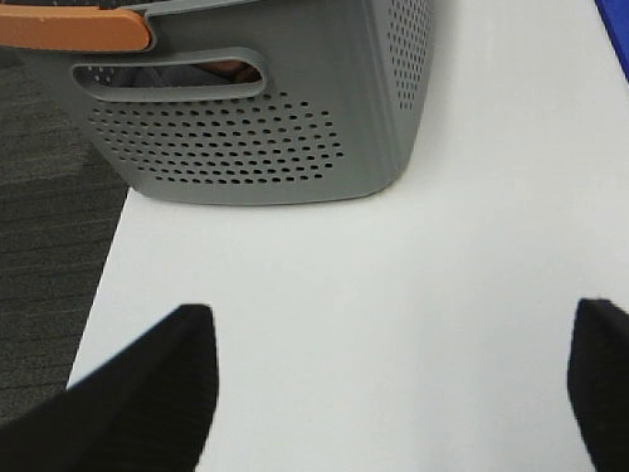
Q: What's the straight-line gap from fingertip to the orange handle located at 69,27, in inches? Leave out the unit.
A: 11.5
